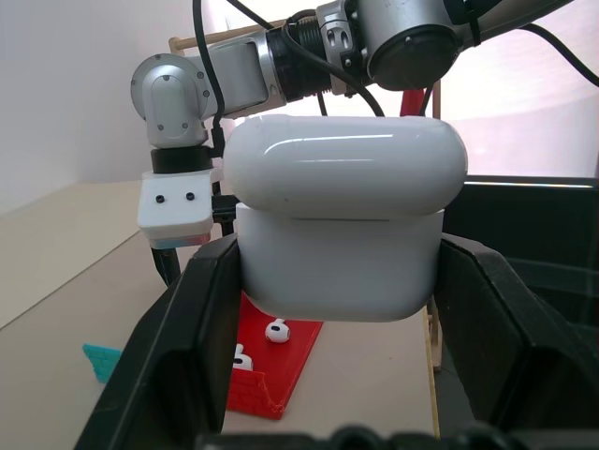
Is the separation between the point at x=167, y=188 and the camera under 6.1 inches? nope
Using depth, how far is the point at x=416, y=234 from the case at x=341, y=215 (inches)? 0.7 inches
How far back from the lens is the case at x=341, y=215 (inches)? 3.1 inches
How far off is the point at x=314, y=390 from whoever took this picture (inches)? 8.9 inches
